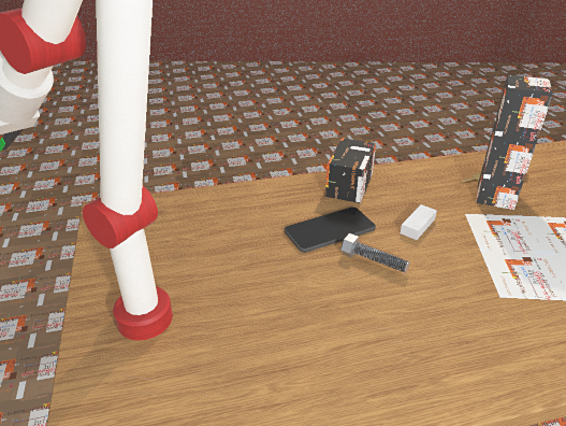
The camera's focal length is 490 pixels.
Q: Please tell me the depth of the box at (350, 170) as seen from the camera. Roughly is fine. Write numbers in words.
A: eighty-eight centimetres
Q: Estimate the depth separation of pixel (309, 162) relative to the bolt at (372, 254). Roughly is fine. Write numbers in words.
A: one hundred eighty centimetres
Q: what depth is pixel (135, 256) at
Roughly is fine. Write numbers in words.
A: fifty-eight centimetres
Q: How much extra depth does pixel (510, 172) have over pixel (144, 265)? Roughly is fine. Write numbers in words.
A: twenty-six centimetres
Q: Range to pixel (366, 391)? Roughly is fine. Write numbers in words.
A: fifty-eight centimetres
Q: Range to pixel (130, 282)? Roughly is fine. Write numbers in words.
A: sixty centimetres
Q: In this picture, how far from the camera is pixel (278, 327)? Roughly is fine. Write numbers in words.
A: sixty-six centimetres
